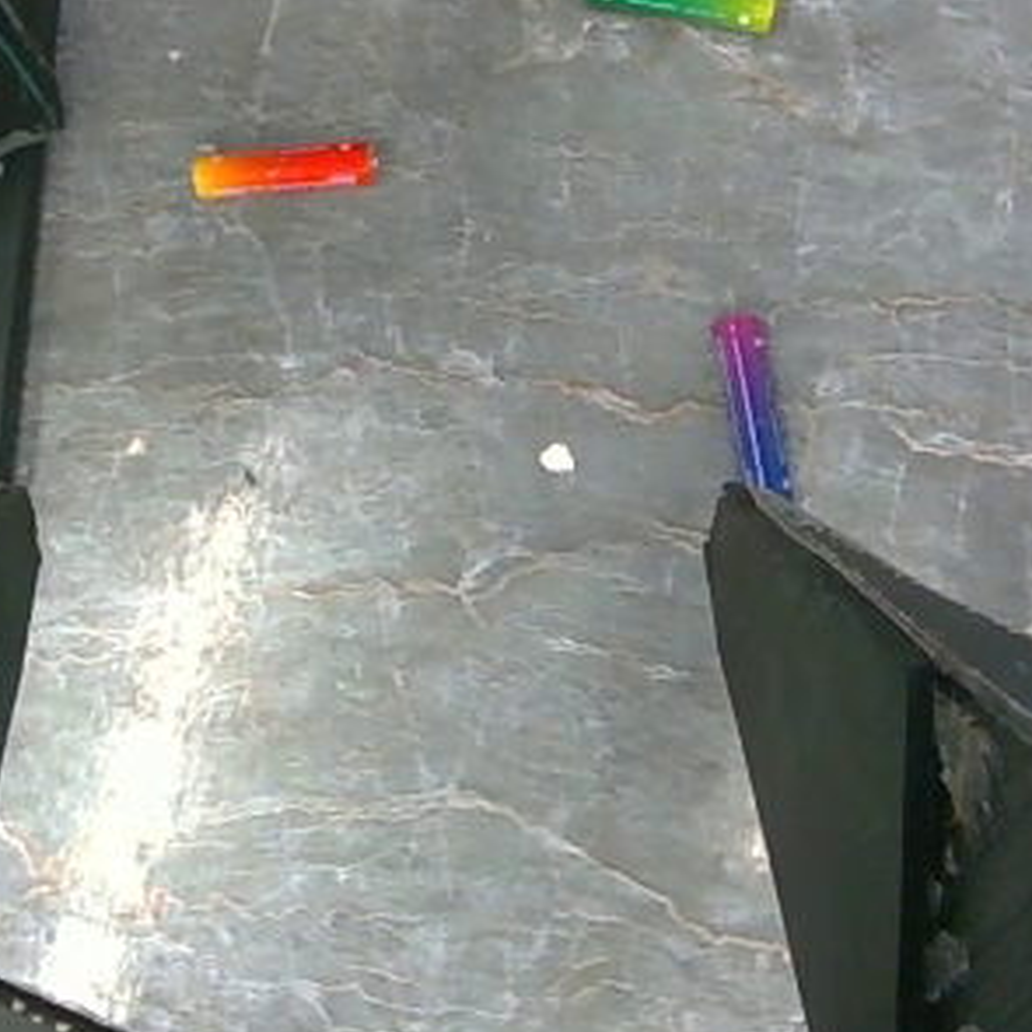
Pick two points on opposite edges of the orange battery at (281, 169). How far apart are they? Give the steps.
Physical size ≈ 4.3 cm
Opposite edges: (193, 176), (374, 162)
Size in pixels = √((374 - 193)² + (176 - 162)²) = 182 px
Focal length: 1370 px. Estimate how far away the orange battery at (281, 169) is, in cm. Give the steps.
Depth = focal length × physical size / size in pixels = 1370 × 4.3 / 182 = 32.4 cm
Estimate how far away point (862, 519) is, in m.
0.29
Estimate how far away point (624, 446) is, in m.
0.30
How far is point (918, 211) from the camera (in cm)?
29.9
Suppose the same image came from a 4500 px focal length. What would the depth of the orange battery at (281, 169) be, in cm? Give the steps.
Depth = focal length × physical size / size in pixels = 4500 × 4.3 / 182 = 106.3 cm
